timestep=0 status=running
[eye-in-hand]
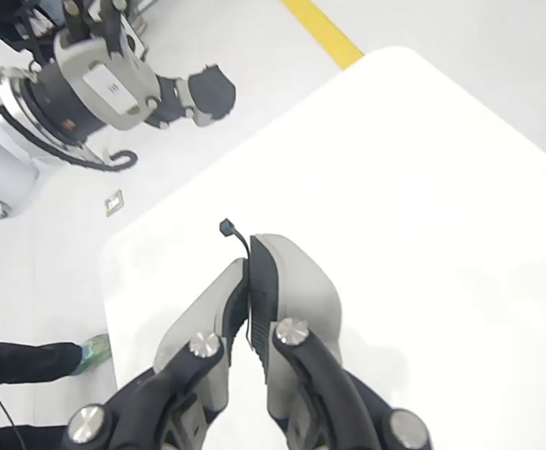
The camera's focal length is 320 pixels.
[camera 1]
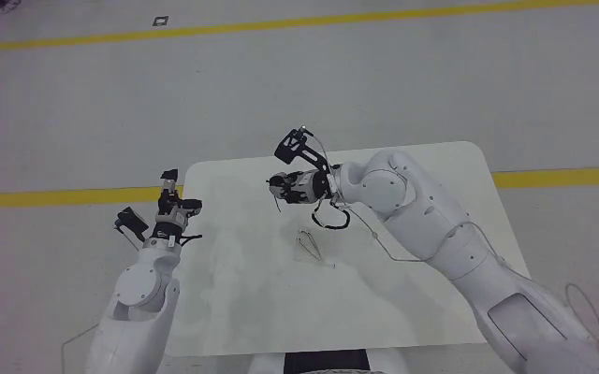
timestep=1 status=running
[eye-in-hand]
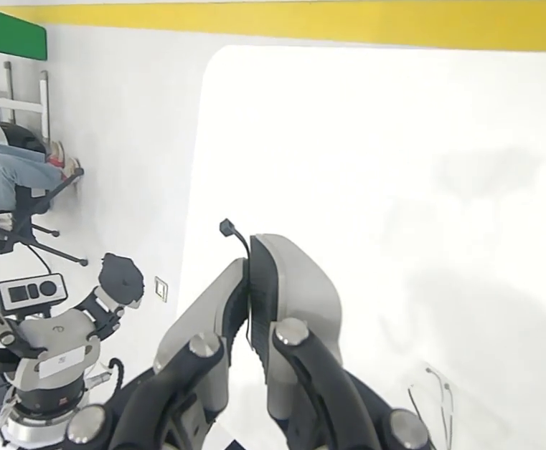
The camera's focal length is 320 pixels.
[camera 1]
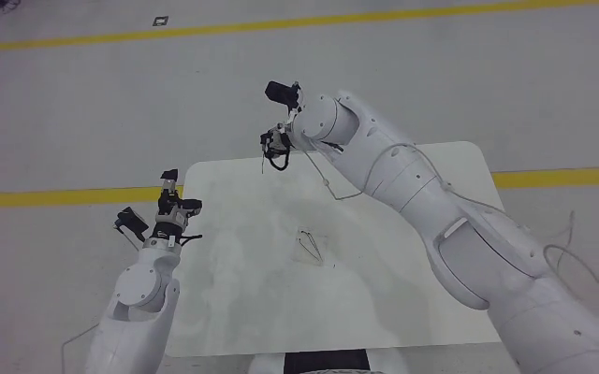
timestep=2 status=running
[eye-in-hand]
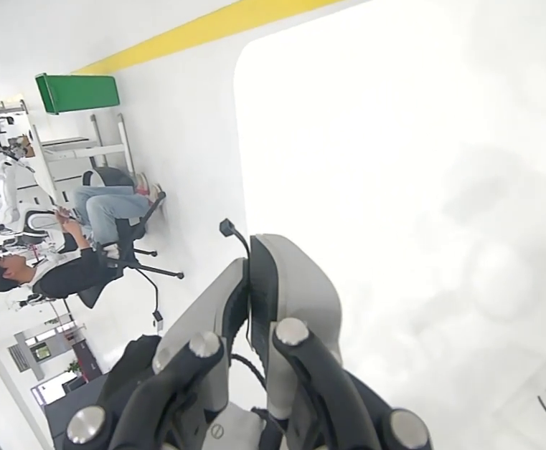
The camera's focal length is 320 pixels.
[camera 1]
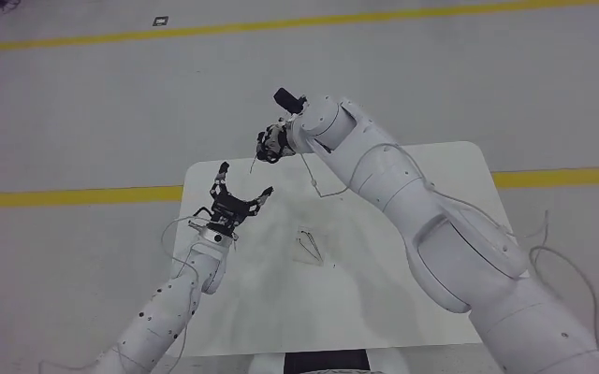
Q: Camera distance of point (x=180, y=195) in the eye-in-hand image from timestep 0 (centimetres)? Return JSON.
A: {"value_cm": 52.7}
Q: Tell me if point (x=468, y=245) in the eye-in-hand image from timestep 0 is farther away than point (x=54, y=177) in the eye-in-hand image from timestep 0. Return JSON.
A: {"value": false}
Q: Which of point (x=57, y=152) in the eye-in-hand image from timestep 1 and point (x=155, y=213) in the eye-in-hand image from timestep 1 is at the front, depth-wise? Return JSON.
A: {"value": "point (x=155, y=213) in the eye-in-hand image from timestep 1"}
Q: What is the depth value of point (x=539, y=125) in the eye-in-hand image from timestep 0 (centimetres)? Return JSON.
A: {"value_cm": 105.9}
